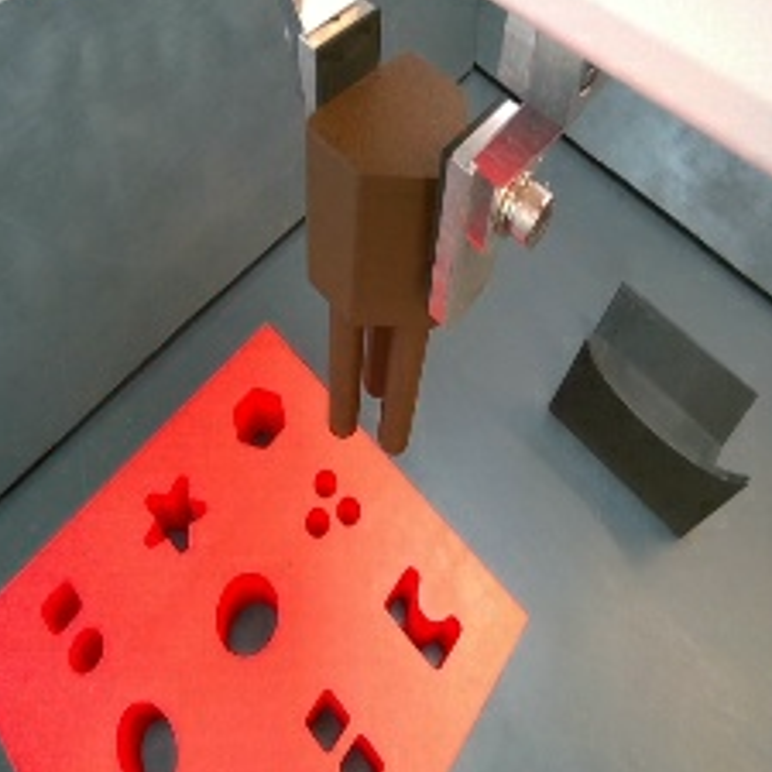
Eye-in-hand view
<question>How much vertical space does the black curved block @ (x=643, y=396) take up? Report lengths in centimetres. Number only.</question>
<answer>6.4</answer>
